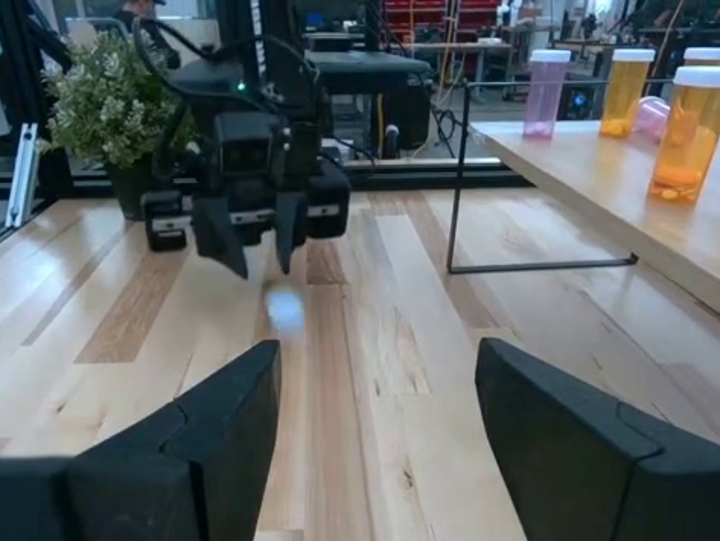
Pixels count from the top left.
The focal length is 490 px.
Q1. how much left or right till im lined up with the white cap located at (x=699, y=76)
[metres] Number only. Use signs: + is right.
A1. 0.156

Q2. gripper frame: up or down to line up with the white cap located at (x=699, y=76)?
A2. up

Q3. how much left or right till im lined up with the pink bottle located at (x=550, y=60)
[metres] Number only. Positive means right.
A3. 0.145

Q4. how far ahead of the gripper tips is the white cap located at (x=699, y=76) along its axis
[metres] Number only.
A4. 0.146

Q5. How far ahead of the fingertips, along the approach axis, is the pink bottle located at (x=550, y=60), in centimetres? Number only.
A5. 29.2

